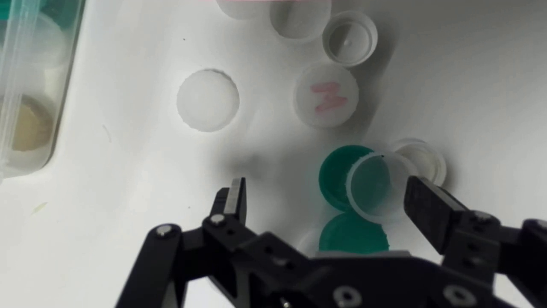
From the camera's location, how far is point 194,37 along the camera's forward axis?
0.644ft

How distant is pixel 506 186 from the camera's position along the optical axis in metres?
0.171

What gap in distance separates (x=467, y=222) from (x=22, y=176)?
0.268 m

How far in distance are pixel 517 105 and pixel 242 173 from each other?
6.63 inches

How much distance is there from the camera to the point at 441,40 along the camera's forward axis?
17.4cm

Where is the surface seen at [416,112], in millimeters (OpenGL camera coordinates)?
(90, 25, -177)

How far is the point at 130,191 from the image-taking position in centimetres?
20.7

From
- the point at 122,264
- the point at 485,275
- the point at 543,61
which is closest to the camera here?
the point at 485,275

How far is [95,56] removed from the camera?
0.680 feet

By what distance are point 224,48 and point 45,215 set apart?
0.180 m

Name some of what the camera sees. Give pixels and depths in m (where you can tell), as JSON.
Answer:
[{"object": "clear cap", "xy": [391, 194]}, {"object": "green cap", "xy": [333, 178], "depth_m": 0.183}]

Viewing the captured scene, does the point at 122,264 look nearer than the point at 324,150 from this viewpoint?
No

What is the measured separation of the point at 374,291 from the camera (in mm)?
77

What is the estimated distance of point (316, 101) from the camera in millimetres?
178

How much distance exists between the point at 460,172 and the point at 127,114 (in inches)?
8.65

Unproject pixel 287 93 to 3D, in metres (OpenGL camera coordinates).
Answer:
(0.012, 0.039, -0.188)

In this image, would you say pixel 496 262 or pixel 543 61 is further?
pixel 543 61

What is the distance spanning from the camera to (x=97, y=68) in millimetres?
207
